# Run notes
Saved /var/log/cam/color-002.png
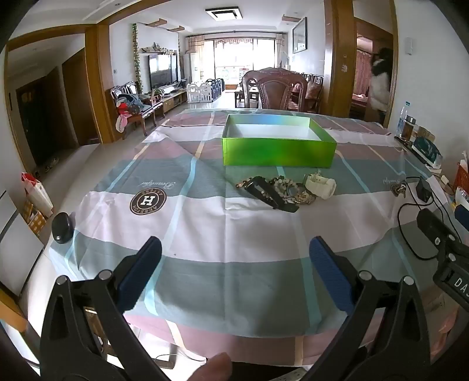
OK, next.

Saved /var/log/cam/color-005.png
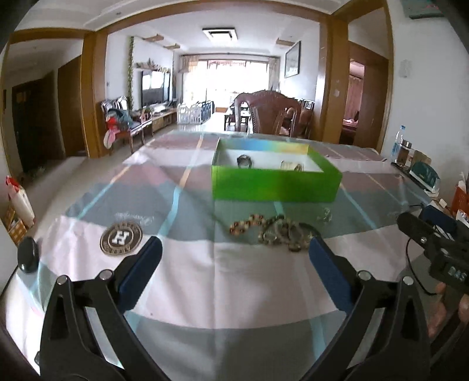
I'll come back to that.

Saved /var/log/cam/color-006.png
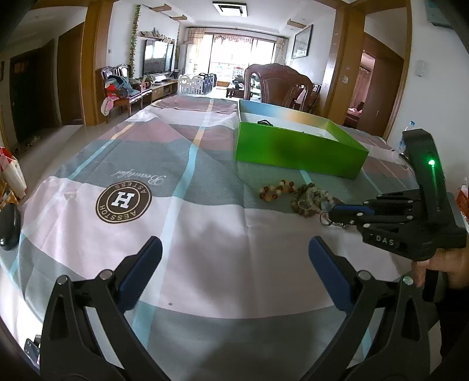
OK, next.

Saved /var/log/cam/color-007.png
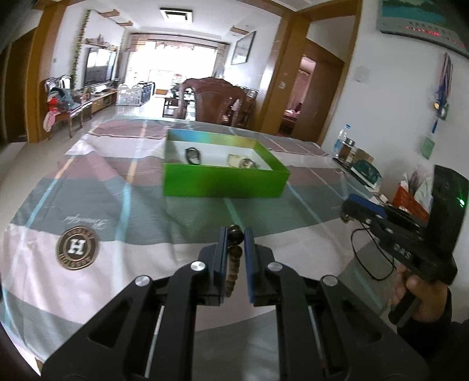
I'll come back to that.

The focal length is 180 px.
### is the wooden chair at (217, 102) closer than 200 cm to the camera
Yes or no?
yes

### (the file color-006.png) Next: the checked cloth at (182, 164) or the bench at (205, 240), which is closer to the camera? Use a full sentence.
Of the checked cloth at (182, 164) and the bench at (205, 240), the camera is closer to the bench.

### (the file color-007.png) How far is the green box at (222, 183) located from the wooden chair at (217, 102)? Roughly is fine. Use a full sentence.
The actual distance between the green box at (222, 183) and the wooden chair at (217, 102) is close to 91 cm.

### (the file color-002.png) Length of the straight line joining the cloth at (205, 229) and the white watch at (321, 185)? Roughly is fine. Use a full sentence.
From the cloth at (205, 229) to the white watch at (321, 185) it is 22 cm.

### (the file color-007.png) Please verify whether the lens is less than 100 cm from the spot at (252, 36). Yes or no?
no

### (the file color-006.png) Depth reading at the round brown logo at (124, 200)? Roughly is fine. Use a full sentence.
The distance between the lens and the round brown logo at (124, 200) is 20 cm.

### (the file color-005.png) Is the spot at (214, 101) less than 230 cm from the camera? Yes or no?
no

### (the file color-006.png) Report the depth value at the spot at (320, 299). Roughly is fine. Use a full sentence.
The estimated depth of the spot at (320, 299) from the camera is 14 cm.

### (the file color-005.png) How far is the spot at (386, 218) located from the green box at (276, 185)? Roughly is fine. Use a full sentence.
The distance of the spot at (386, 218) from the green box at (276, 185) is about 30 cm.

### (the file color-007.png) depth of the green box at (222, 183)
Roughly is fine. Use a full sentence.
The range from the camera to the green box at (222, 183) is 36 cm.

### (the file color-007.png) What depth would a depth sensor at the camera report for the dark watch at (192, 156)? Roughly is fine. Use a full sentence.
The camera depth at the dark watch at (192, 156) is 48 cm.

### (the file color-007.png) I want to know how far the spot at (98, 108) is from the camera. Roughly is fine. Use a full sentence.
The distance between the lens and the spot at (98, 108) is 286 cm.

